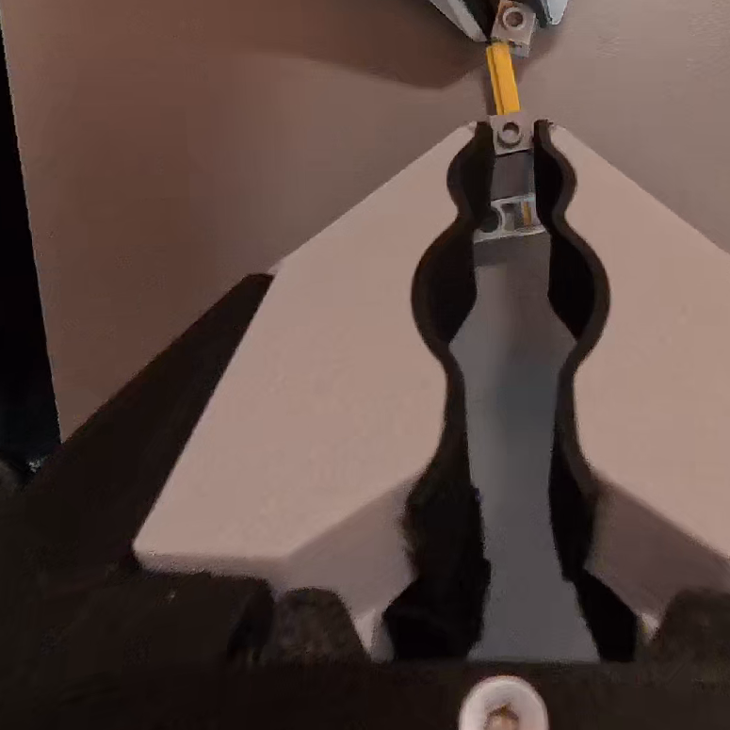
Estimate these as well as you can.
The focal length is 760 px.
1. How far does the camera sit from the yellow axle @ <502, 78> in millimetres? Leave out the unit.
142
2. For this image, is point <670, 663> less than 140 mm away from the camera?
yep
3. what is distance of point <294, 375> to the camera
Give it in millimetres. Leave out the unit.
85
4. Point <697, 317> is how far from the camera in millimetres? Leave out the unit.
83
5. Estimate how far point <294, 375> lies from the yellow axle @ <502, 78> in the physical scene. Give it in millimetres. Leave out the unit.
89
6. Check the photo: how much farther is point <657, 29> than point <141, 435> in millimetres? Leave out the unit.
60
